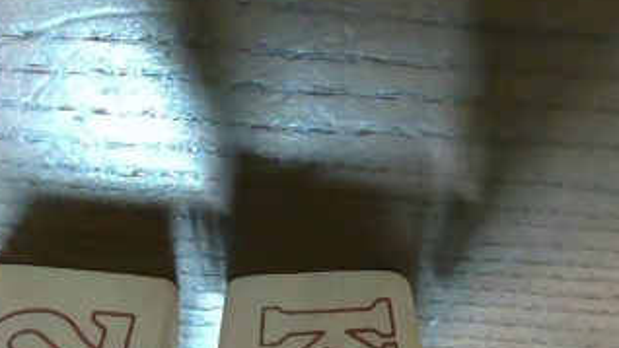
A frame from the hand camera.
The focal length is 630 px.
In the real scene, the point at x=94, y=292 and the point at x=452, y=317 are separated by 6.0 centimetres, point to point.
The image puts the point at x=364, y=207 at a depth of 9.6 centimetres.
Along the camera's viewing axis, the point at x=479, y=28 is 8.0 centimetres out.
